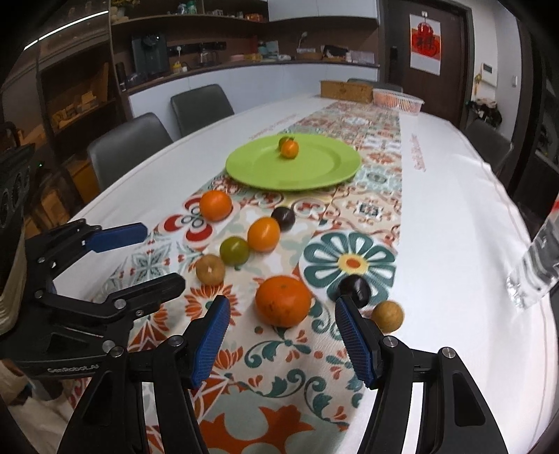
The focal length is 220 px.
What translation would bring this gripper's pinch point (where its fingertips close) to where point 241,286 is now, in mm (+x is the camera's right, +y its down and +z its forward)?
(-38, 4, 55)

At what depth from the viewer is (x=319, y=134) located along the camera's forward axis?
45.2 centimetres

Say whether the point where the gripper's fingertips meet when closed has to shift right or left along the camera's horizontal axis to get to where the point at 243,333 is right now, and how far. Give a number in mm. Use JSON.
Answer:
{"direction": "left", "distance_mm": 32}

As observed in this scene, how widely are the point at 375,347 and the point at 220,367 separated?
11.4 centimetres

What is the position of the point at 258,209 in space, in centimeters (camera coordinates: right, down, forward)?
(-2.9, -3.7, 26.0)

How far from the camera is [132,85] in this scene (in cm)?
63.7

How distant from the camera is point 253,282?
187 millimetres

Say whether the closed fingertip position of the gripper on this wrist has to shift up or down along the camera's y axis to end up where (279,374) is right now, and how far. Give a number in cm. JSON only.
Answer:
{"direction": "down", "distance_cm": 5.7}

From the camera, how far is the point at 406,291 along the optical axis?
16.8 cm

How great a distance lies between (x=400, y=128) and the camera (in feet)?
1.700

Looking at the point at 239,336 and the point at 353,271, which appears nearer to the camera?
the point at 239,336

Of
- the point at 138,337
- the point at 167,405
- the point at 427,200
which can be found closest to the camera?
the point at 167,405

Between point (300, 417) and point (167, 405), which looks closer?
point (167, 405)

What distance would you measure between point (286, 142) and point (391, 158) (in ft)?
0.669

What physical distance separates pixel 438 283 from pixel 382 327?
0.298 feet

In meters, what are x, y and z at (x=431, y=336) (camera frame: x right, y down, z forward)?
(0.123, 0.079, 0.134)

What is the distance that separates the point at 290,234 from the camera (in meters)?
0.226

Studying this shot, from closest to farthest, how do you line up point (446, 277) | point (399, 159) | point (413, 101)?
point (446, 277) < point (399, 159) < point (413, 101)

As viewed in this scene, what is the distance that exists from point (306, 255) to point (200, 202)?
0.138 metres

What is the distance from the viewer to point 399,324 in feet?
0.424

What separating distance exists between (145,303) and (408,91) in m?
2.507

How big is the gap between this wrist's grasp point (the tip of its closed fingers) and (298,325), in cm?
4.1

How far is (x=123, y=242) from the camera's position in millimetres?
146

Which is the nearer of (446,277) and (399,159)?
(446,277)

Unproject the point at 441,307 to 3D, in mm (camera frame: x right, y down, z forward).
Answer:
(144, 61, 150)

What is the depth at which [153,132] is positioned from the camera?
0.719 m
